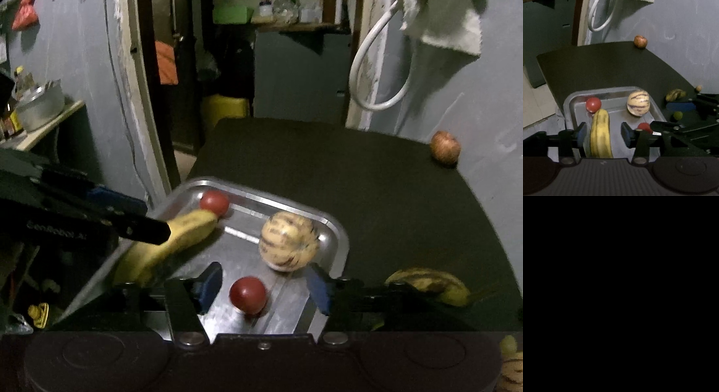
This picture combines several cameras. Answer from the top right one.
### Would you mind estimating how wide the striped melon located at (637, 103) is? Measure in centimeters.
about 4.7 centimetres

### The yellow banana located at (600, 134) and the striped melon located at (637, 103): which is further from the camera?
the striped melon

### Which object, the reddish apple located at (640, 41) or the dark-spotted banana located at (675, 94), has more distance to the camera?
the reddish apple

